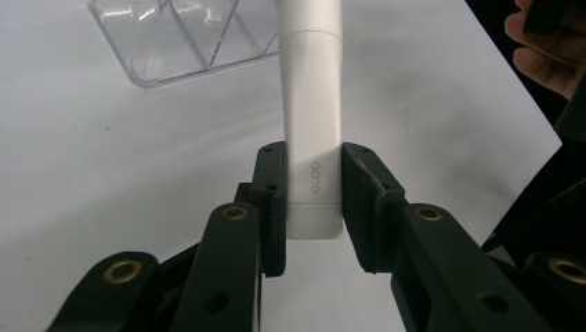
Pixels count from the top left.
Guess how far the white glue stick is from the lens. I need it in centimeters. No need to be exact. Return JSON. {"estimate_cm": 10}
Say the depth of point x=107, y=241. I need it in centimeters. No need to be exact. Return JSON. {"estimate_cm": 13}
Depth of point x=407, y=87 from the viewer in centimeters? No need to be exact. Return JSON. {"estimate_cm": 28}
